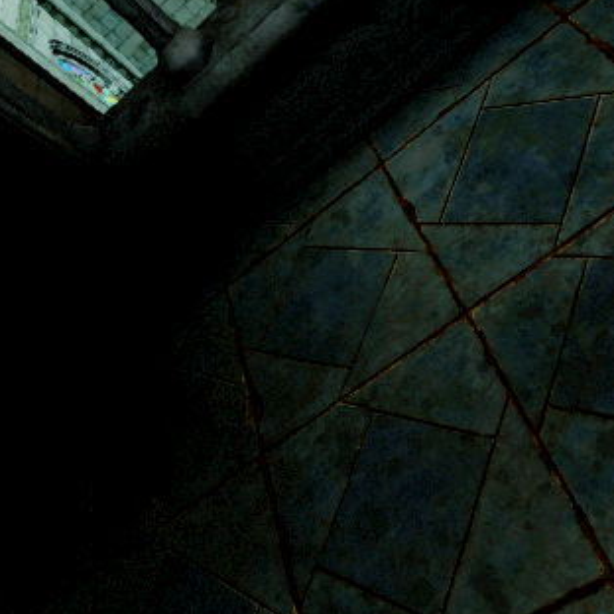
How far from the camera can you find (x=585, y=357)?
8.41 ft

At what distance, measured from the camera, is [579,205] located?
2.92m

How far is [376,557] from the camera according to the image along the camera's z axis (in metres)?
2.78

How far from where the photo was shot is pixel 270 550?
3188 millimetres

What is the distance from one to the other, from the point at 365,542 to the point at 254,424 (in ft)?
3.50

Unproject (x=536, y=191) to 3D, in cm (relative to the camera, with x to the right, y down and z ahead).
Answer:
(119, -59, 313)

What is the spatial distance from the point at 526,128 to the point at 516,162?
0.73ft

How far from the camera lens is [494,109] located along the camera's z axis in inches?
141

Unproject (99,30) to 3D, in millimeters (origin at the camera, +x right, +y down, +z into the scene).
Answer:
(-4335, -5933, 14463)

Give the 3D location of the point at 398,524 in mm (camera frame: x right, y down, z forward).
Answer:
(425, 983, 2788)

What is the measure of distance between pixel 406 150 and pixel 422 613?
2.65 meters

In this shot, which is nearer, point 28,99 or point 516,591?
point 516,591

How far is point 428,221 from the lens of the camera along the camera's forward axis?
3526 mm

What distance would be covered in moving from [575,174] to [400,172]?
3.77 feet

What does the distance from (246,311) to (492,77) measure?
6.96 ft

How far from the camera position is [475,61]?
3892mm

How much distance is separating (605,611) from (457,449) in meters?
0.88

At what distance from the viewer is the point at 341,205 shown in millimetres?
4078

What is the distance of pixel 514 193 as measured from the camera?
127 inches
